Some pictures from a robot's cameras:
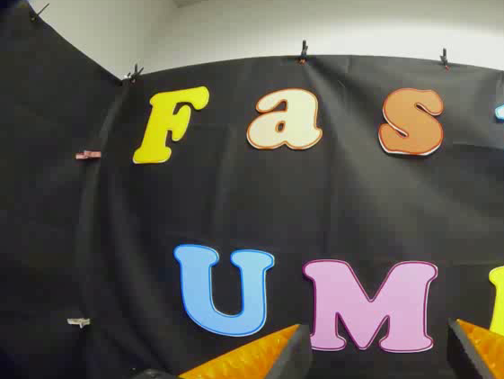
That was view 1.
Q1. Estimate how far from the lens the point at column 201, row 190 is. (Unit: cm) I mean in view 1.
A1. 93.1

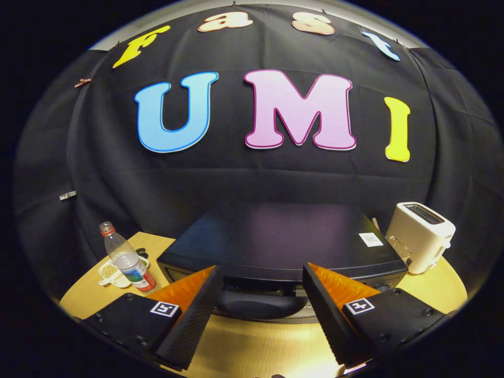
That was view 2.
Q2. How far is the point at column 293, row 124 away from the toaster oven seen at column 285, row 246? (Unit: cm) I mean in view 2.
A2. 40.3

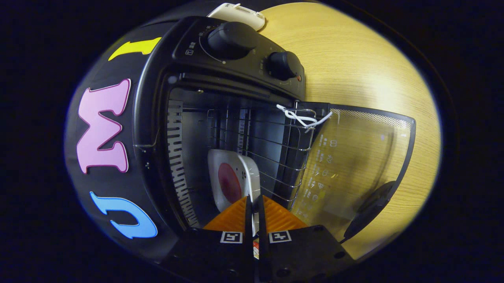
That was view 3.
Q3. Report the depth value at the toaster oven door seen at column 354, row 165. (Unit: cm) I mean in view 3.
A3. 13.3

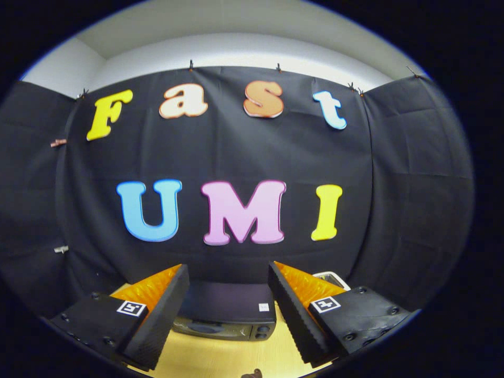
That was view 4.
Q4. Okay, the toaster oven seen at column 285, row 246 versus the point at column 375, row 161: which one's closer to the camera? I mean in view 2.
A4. toaster oven seen at column 285, row 246

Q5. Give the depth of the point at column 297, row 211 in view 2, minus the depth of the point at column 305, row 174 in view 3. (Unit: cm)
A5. 10.6

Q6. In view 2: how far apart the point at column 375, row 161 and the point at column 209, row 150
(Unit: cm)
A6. 54.1

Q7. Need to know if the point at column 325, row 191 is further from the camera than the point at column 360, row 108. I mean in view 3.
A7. yes

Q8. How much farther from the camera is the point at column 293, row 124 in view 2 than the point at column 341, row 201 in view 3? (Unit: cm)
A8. 31.1

